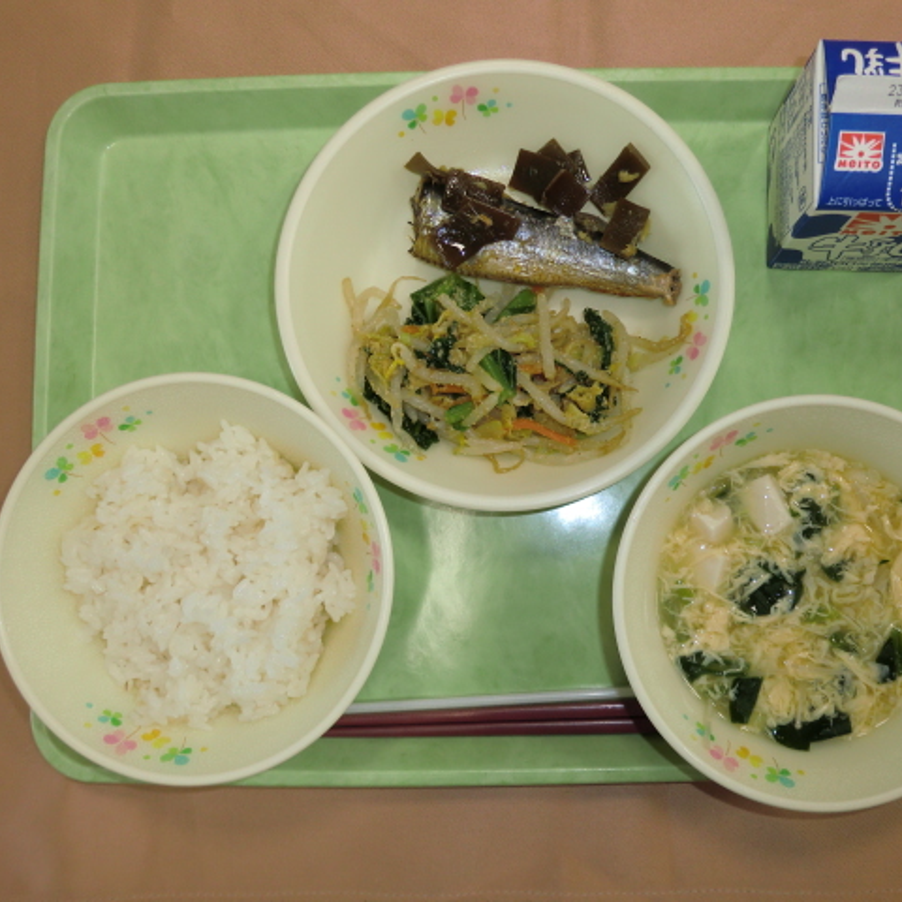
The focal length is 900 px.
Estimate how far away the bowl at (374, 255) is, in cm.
33.5
